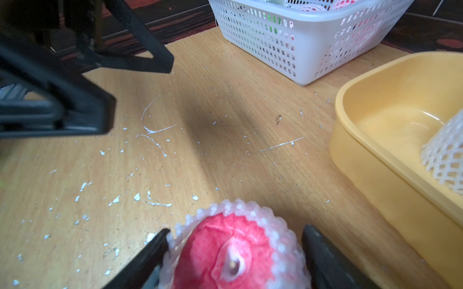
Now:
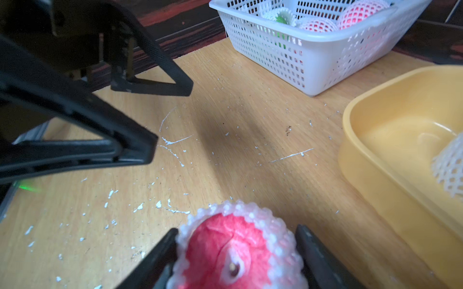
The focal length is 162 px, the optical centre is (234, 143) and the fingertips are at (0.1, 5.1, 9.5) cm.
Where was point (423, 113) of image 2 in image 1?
[413, 102]
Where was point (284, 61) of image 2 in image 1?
[275, 48]
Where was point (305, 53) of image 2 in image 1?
[297, 37]
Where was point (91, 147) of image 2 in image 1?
[22, 108]
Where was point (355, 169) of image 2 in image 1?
[347, 156]
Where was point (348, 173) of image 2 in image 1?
[339, 161]
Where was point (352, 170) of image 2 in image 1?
[344, 157]
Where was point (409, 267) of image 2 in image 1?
[401, 256]
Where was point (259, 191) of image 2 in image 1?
[247, 181]
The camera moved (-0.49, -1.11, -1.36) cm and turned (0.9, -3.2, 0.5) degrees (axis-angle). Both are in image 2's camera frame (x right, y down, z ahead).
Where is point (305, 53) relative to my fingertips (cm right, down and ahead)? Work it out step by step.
In image 1: (297, 37)
Lens distortion: small
With the camera's turn undone = (297, 37) rotated by (-0.9, 3.2, -0.5) degrees = (306, 38)
Shift in y = 38 - 53 = -15 px
Pixels from centre = 38 - 143 = -105 px
Depth = (focal length * move down - pixels from centre * move ahead) / shift = (162 * (-1.11) - (-105) * (-1.36)) / (-15) = (-179.82 - 142.8) / (-15) = -322.62 / (-15) = 21.5 cm
Right of the camera ≈ 9.5 cm
Down from the camera ≈ -11.1 cm
Offset = (right, down, depth) - fingertips = (9.5, -11.1, 21.5) - (0.1, 5.1, 9.5) = (9.4, -16.2, 12.0) cm
Between the fingers? no
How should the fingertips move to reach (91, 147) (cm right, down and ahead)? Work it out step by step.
In image 1: (22, 108)
Lens distortion: small
With the camera's turn undone = (22, 108) rotated by (-0.9, 3.2, -0.5) degrees = (45, 115)
Shift in x = 45 - 91 = -46 px
Pixels from centre = 45 - 234 = -189 px
Depth = (focal length * move right - pixels from centre * move ahead) / shift = (162 * (-0.49) - (-189) * (-1.36)) / (-46) = (-79.38 - 257.04) / (-46) = -336.42 / (-46) = 7.3 cm
Right of the camera = (x - centre x) * depth / focal length = (91 - 234) * 7.3 / 162 = -6.4 cm
Down from the camera = (y - centre y) * depth / focal length = (147 - 143) * 7.3 / 162 = 0.2 cm
Offset = (right, down, depth) - fingertips = (-6.4, 0.2, 7.3) - (0.1, 5.1, 9.5) = (-6.5, -4.9, -2.2) cm
Between the fingers? no
